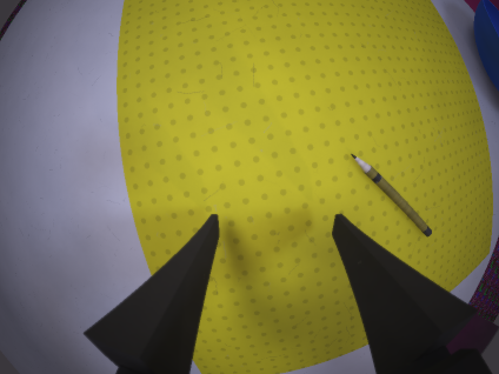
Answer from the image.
Question: Along the direction of approach, how far does the pen lie ahead of the tips (centimeters)? Digits only.
Answer: 1.7

Question: Tell me if the pen is further right than the fingers. True or false?
Answer: true

Question: remaining gripper advance to the spot at (x=210, y=200) (centimeters)? Digits only.
Answer: 1.6

Question: Along the tool's pointing axis, how far past the tip is the spot at (x=443, y=227) (centimeters)? Digits only.
Answer: 1.7

Question: What's the sideways correction so the jaws line up with the spot at (x=210, y=200) (centimeters)? Digits only. Count left as positive.
Answer: 4.2

Question: Sideways and up-down adjustment to point the claw at the spot at (x=443, y=227) (centimeters)? Digits only. Count left and down as positive.
Answer: [-16.4, 3.0]

